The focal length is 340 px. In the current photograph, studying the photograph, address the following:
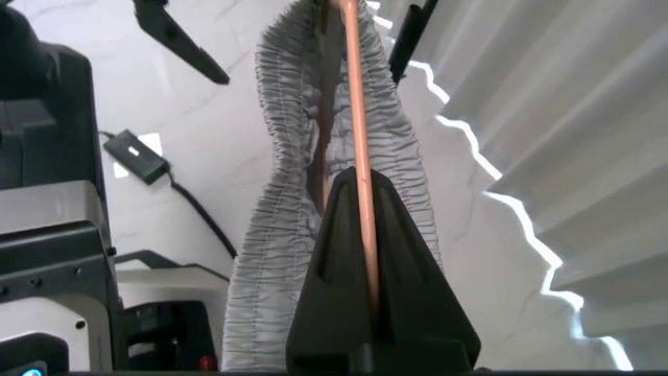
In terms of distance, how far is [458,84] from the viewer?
1.396 metres

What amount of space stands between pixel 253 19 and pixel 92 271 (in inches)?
62.01

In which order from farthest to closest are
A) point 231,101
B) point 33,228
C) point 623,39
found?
1. point 231,101
2. point 623,39
3. point 33,228

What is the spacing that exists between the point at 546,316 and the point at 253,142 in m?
1.232

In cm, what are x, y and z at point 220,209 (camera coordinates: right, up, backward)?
(-37.3, -7.1, -114.1)

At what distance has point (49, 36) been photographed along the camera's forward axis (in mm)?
1341

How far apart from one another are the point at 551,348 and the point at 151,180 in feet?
4.786

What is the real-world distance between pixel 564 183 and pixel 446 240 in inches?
17.54

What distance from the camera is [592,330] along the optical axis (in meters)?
1.112

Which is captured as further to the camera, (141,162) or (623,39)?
(141,162)

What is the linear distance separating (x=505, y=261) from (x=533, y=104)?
0.574m

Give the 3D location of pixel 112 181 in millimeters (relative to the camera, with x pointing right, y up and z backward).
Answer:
(-734, 25, -1121)

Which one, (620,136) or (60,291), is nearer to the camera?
(60,291)

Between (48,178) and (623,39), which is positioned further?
(623,39)

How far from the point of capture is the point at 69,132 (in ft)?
1.270

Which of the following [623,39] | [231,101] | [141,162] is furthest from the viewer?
[231,101]

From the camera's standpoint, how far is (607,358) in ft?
3.684

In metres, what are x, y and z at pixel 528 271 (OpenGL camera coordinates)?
(0.736, -0.307, -1.236)

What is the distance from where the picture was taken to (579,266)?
1.128 m

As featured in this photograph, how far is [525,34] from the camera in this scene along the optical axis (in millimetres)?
1133

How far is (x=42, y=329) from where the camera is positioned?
305mm

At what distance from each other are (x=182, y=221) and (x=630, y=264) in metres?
1.378

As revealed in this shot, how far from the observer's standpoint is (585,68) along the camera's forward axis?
39.26 inches
